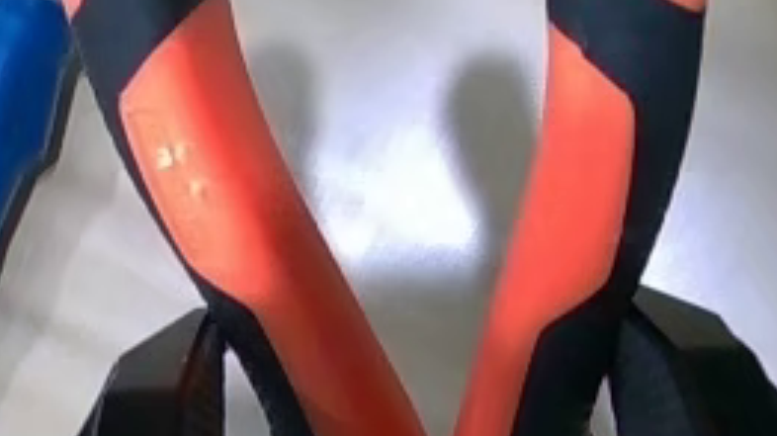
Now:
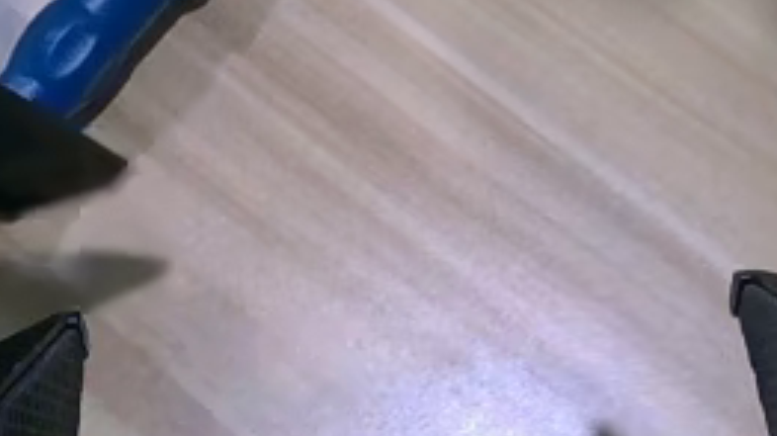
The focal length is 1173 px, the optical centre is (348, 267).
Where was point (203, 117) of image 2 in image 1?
[88, 284]
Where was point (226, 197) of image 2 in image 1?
hidden
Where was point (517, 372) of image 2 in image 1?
out of view
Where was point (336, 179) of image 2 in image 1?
hidden
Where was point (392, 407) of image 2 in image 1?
out of view
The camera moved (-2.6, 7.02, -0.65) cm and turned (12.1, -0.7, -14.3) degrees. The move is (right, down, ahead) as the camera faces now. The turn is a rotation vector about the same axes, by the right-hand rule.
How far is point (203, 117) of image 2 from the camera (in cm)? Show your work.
In image 1: (88, 284)
Lens distortion: small
With the camera's turn undone = (88, 284) rotated by (-12.1, 0.7, 14.3) degrees = (71, 468)
Disparity in y = 468 - 117 = 351 px
Pixels from centre = 468 - 267 = 201 px
Depth = (focal length · move down - pixels from centre · move ahead) / disparity = (1173 · 7.02 - 201 · (-0.65)) / 351 = (8234.46 - (-130.65)) / 351 = 8365.11 / 351 = 23.8 cm
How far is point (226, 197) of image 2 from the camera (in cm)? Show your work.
In image 1: hidden, so can't triangulate
Estimated depth ≈ 23.5 cm
